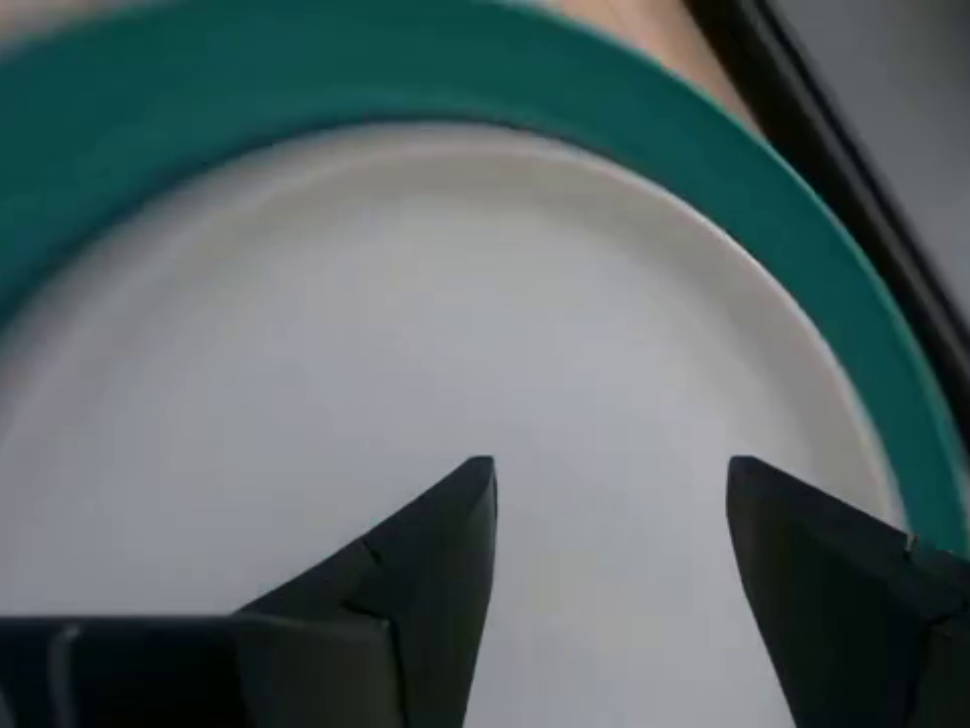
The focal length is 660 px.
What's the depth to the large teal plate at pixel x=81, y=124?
12.8cm
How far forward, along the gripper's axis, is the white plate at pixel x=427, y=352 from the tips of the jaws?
5.2cm
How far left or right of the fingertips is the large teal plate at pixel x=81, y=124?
10.5cm left
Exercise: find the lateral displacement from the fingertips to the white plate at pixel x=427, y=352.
4.2cm left
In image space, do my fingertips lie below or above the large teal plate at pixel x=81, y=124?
below
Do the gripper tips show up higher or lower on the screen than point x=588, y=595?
higher
